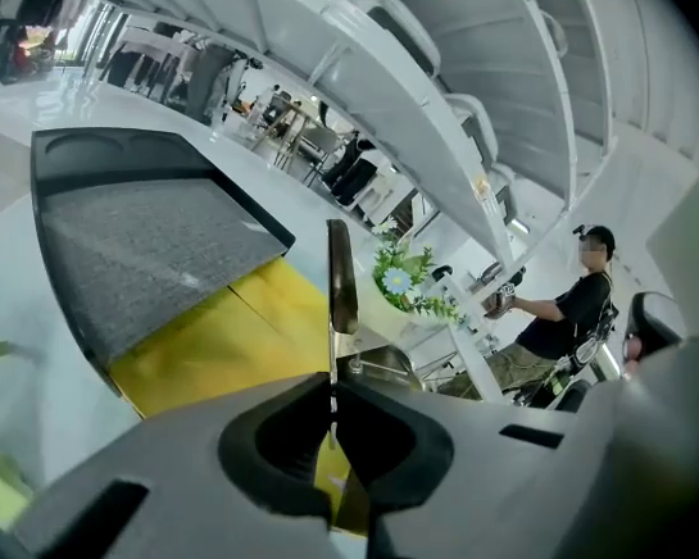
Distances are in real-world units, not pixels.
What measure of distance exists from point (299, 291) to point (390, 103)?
418 mm

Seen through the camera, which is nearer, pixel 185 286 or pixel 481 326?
pixel 185 286

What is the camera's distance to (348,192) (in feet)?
10.043

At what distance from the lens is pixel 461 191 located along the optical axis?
47.7 centimetres

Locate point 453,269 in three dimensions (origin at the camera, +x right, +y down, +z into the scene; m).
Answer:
(2.553, -0.230, 4.510)

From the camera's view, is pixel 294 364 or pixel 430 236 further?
pixel 430 236

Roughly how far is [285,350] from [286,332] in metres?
0.022

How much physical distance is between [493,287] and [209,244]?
40.46 inches

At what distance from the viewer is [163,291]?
90mm

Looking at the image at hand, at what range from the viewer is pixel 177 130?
368 mm

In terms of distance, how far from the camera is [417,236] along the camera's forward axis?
4.076ft

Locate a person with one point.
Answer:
(564,310)

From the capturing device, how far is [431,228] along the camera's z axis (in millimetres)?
1210

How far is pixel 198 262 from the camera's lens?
0.123 metres

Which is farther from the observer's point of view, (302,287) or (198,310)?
(302,287)

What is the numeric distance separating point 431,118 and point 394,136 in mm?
290

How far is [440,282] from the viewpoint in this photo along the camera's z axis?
59.78 inches

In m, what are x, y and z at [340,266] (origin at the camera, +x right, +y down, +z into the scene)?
(-0.005, -0.008, 0.119)

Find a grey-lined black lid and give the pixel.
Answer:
[134,248]
